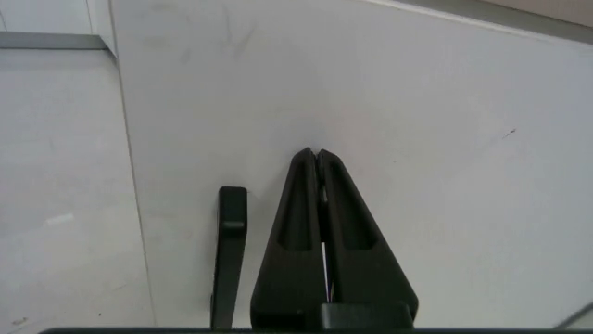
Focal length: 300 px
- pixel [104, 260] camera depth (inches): 30.3
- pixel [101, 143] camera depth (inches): 44.8
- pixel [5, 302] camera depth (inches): 25.7
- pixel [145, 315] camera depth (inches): 26.7
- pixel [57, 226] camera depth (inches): 32.3
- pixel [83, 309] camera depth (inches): 26.4
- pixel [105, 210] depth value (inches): 35.2
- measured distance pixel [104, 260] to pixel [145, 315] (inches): 8.0
